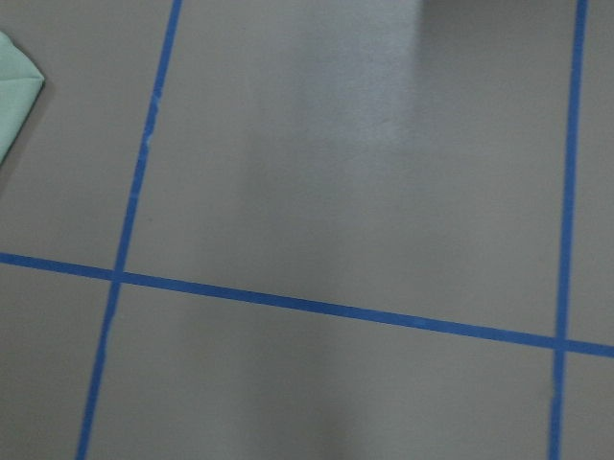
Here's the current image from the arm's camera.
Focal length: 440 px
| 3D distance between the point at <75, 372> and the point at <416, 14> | 47.1 cm |
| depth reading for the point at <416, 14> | 43.8 cm |
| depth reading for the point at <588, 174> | 40.3 cm |
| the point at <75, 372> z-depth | 40.5 cm |
